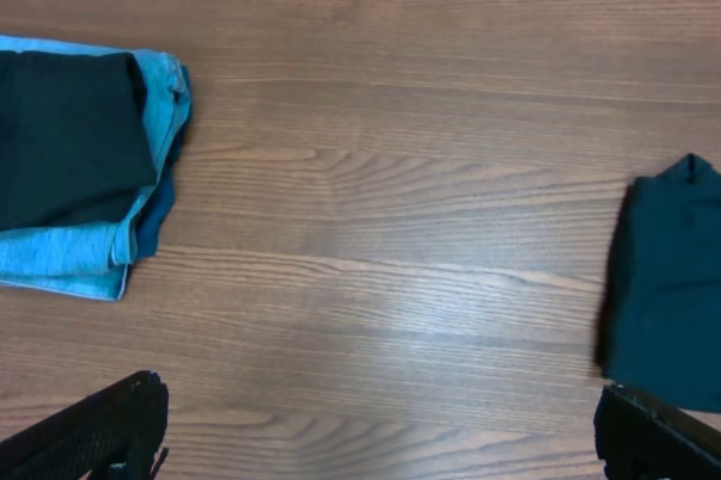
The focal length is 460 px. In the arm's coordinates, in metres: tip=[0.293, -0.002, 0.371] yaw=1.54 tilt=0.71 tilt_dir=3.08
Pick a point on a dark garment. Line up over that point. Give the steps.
Dark garment: pixel (44, 160)
Spot straight below the gripper: (371, 362)
Offset right in the picture ≈ -0.289 m
Offset up in the picture ≈ 0.168 m
Picture right, in the arm's axes = (cos(yaw), sin(yaw)) = (cos(1.54), sin(1.54)) = (0.031, 1.000)
Picture up, in the arm's axes = (-sin(yaw), cos(yaw)) = (-1.000, 0.031)
Move = offset right × picture right + offset up × picture up = -0.289 × (0.031, 1.000) + 0.168 × (-1.000, 0.031) = (-0.177, -0.284) m
New position = tip + move = (0.293, -0.002) + (-0.177, -0.284) = (0.116, -0.286) m
Distance to move = √((-0.177)² + (-0.284)²) = 0.335 m
Lined up already (within 0.02 m)? 0.335 ≥ 0.02, so no
